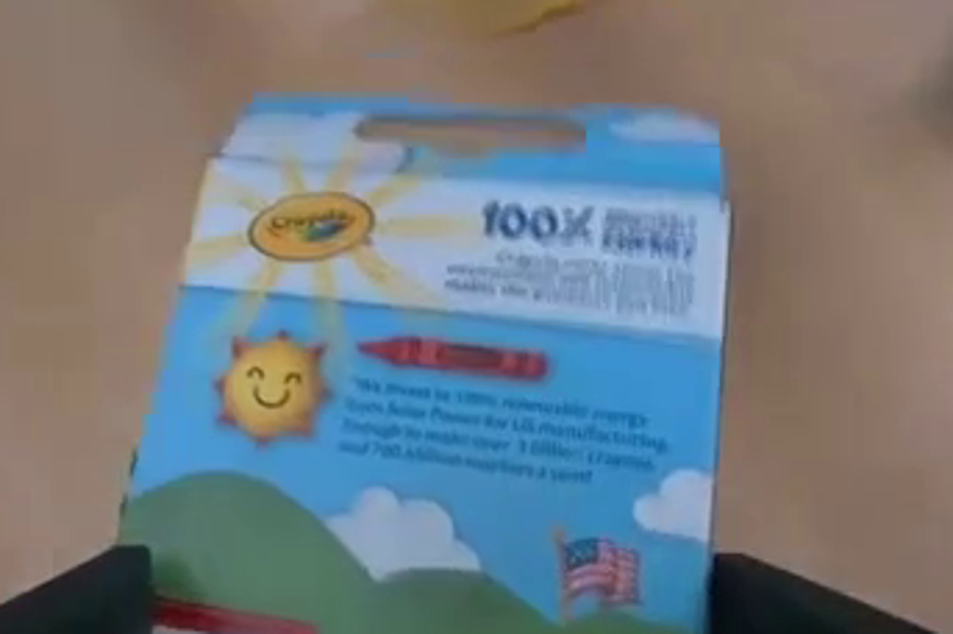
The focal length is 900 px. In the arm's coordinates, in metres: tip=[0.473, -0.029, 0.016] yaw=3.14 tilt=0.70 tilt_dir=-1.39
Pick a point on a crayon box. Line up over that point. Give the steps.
Crayon box: at (432, 482)
Going straight down, the gripper lands at: (442, 584)
Error right in the image ≈ 0.000 m
Error up in the image ≈ 0.011 m
Image right, in the arm's axes = (cos(yaw), sin(yaw)) = (cos(3.14), sin(3.14)) = (-1.000, 0.002)
Image up, in the arm's axes = (-sin(yaw), cos(yaw)) = (-0.002, -1.000)
Move = error right * image right + error up * image up = 0.000 * (-1.000, 0.002) + 0.011 * (-0.002, -1.000) = (0.000, -0.011) m
Target = tip + move = (0.473, -0.029) + (0.000, -0.011) = (0.473, -0.040) m
Length of the move = sqrt(0.000^2 + (-0.011)^2) = 0.011 m
Lined up to begin with (within 0.02 m)? 0.011 < 0.02, so yes
